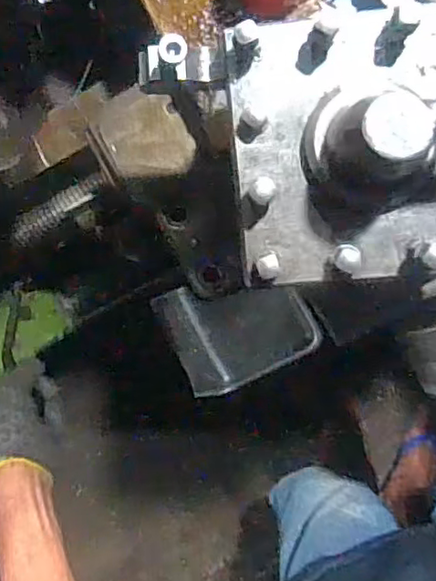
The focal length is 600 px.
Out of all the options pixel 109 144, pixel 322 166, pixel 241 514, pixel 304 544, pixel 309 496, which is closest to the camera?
pixel 322 166

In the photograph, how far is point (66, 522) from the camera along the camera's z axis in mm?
1443

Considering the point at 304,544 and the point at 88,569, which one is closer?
the point at 304,544

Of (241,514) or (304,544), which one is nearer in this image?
(304,544)

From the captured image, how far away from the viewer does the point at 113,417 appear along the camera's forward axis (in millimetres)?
1477

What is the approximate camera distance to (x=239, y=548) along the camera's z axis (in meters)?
1.434

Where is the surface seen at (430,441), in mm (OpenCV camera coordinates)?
(414, 283, 1302)

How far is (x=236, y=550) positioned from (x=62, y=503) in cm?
39.6

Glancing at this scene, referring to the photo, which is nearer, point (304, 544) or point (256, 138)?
point (256, 138)

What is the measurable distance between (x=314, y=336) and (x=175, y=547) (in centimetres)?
107.1

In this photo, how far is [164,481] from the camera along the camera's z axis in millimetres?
1471

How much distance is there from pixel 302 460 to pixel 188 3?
3.645 feet

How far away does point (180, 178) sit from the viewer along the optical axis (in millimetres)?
529

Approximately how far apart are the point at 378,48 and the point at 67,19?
46.5 centimetres

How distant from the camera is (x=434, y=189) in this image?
30.4 cm

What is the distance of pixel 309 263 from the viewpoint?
1.033 ft

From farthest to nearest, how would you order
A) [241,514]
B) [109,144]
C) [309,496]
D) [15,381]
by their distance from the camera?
[241,514] > [309,496] > [15,381] > [109,144]

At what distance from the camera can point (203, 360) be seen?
0.577 metres

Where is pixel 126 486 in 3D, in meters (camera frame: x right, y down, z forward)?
(-0.214, 0.433, 1.472)

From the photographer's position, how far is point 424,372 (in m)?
0.531

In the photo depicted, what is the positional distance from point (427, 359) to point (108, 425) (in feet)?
3.510

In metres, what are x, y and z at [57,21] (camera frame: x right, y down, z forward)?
(-0.185, -0.308, 0.635)

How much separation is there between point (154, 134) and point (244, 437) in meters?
1.037
